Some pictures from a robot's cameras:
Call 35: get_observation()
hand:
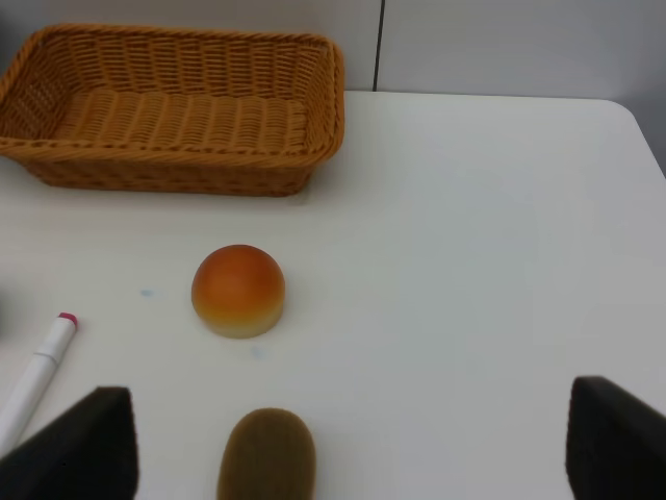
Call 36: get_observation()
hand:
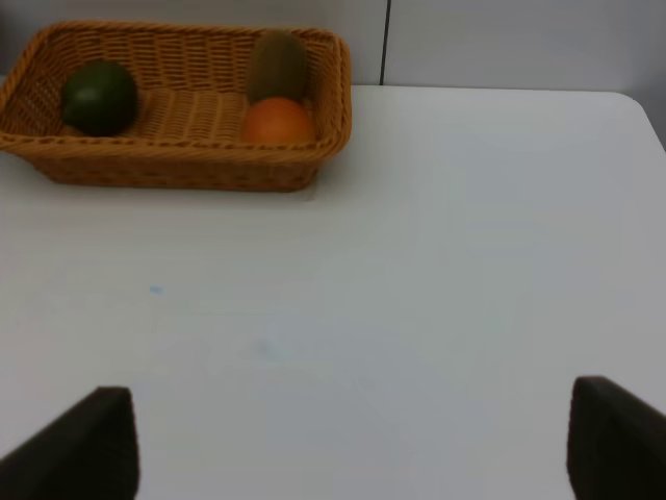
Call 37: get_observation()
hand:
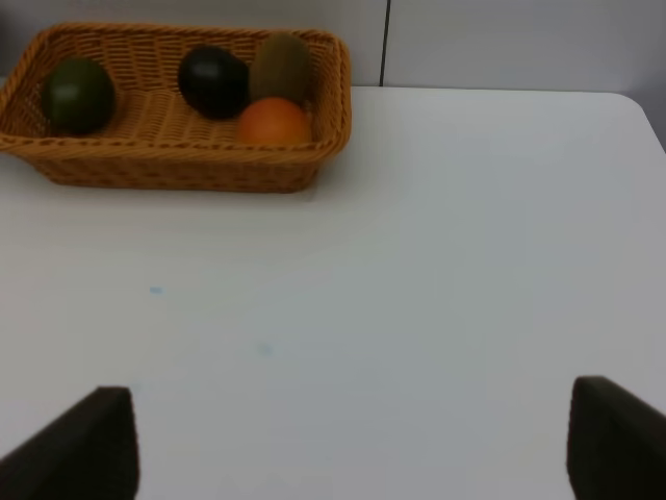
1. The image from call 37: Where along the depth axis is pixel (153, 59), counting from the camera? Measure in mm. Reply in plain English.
That's 647 millimetres.
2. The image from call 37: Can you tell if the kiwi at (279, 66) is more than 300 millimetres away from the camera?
Yes.
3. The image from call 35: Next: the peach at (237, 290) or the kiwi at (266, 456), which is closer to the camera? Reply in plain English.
The kiwi sits closer.
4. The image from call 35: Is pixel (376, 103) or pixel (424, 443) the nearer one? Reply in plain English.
Pixel (424, 443) is the nearer one.
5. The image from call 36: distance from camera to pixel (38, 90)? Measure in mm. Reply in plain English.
The depth is 586 millimetres.
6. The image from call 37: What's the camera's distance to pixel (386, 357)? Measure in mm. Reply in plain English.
Around 451 millimetres.
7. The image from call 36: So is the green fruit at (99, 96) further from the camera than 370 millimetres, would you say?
Yes.
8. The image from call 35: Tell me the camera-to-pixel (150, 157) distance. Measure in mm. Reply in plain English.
The depth is 480 millimetres.
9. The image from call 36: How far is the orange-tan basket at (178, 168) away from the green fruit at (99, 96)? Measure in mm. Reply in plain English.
Close to 108 millimetres.
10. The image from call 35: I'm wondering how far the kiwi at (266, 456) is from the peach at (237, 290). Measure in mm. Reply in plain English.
Close to 120 millimetres.
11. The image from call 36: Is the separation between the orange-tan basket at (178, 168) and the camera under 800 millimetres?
Yes.
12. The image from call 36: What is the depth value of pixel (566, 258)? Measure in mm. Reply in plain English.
527 millimetres from the camera.
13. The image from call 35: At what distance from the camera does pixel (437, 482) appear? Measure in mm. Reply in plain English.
387 millimetres from the camera.
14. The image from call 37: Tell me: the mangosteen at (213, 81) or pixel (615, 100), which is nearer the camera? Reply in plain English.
The mangosteen at (213, 81) is closer.
